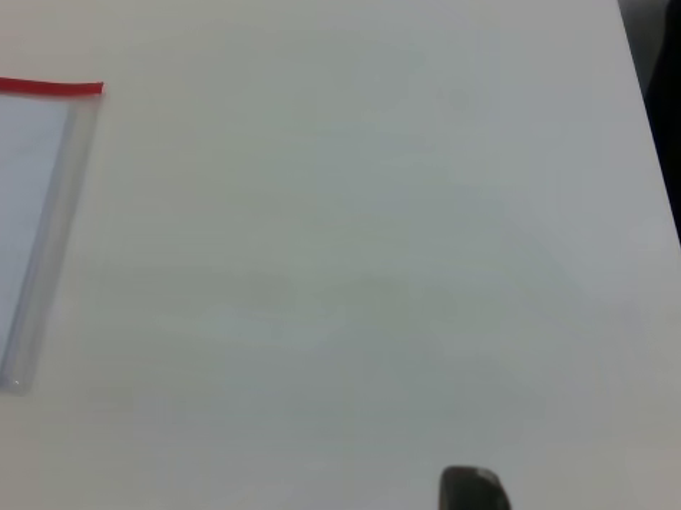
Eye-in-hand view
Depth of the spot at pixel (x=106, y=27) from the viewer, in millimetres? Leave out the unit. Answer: 646
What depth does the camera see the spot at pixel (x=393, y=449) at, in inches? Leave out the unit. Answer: 19.7
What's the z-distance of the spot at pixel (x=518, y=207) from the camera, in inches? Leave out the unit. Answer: 23.5
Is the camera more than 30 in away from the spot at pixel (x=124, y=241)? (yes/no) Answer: No
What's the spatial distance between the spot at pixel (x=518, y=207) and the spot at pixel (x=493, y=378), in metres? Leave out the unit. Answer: 0.129
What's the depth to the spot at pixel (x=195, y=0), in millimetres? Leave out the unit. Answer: 668
